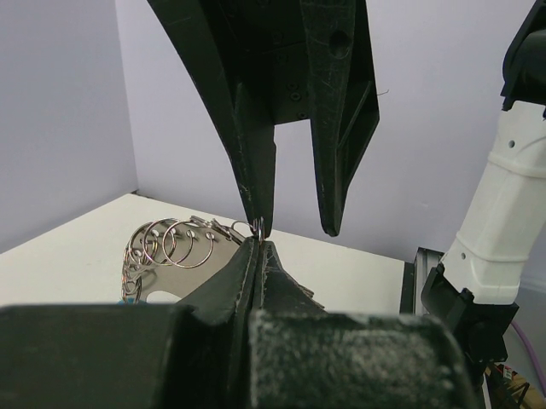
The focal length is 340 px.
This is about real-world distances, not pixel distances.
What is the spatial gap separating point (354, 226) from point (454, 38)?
38.8 centimetres

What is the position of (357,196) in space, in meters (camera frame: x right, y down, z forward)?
(0.181, -0.025, 0.704)

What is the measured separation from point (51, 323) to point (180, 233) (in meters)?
0.131

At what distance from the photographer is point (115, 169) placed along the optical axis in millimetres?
852

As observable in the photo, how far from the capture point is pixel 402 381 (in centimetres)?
3.0

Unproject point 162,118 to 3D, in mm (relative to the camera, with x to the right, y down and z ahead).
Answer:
(-266, -221, 820)

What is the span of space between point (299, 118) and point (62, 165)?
697mm

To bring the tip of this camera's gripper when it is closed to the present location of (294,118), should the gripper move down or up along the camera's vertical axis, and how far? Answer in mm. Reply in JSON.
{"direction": "up", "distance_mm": 70}

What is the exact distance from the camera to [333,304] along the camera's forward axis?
54.1cm

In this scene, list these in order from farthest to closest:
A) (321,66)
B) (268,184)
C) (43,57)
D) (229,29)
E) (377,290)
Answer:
(43,57) → (377,290) → (268,184) → (229,29) → (321,66)

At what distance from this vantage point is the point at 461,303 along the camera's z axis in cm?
34.4

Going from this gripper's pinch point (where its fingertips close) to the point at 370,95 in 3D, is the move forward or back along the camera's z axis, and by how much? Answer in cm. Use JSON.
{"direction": "forward", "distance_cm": 2.0}

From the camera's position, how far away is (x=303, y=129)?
69.2 centimetres

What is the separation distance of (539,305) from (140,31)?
960mm

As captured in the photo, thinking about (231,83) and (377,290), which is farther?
(377,290)

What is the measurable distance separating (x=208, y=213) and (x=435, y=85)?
21.61 inches

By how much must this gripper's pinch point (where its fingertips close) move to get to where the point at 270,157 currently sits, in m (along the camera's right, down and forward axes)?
(0.004, -0.044, 0.030)

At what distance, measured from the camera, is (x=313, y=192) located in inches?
29.05

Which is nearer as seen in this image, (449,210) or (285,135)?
(449,210)

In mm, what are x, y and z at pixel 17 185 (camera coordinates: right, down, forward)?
(-488, -44, 638)

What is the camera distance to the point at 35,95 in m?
0.632

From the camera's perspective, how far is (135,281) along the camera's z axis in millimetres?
174

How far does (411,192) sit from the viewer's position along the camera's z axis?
2.159 feet

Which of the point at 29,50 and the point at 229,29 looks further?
the point at 29,50

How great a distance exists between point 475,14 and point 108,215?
806 mm

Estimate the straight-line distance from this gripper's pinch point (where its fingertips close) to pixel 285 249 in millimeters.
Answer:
536

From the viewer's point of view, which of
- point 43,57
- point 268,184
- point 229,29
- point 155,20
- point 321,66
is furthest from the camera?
point 155,20
